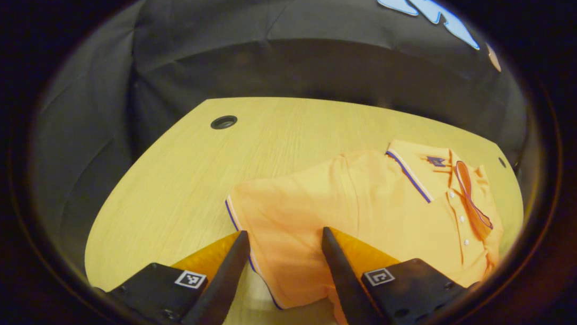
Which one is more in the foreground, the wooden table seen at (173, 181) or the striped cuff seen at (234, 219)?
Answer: the striped cuff
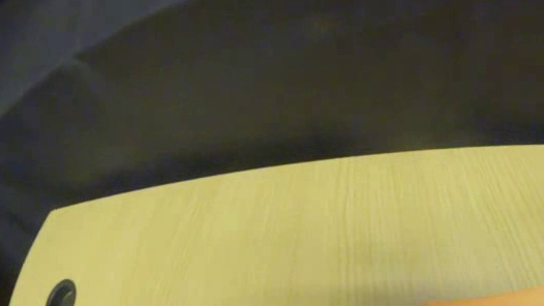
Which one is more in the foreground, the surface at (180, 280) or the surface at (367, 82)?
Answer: the surface at (180, 280)
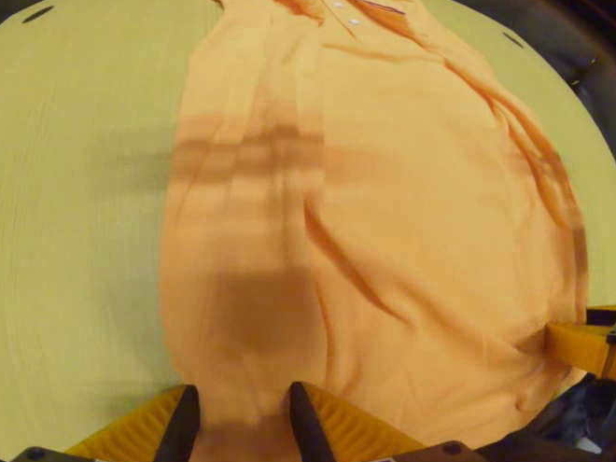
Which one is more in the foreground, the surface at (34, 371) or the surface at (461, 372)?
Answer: the surface at (34, 371)
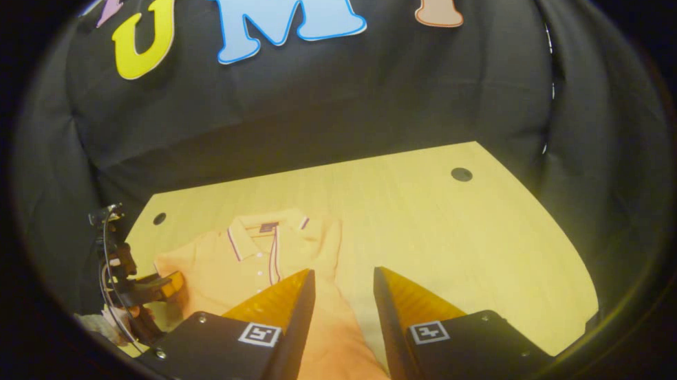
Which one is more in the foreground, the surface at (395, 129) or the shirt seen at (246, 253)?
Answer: the shirt seen at (246, 253)
